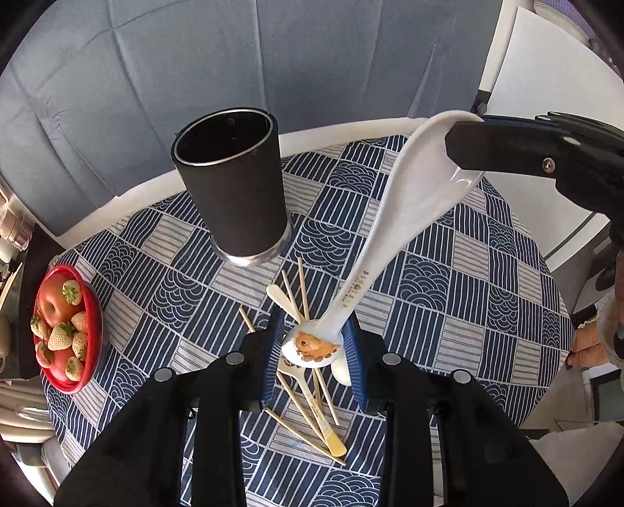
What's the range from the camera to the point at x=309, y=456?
19.2 centimetres.
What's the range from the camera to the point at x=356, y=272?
10.0 centimetres.
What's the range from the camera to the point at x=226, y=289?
28.7 centimetres.
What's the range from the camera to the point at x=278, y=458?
18.9 centimetres.
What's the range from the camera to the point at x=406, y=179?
8.2 centimetres.
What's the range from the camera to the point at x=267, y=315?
27.2 centimetres.
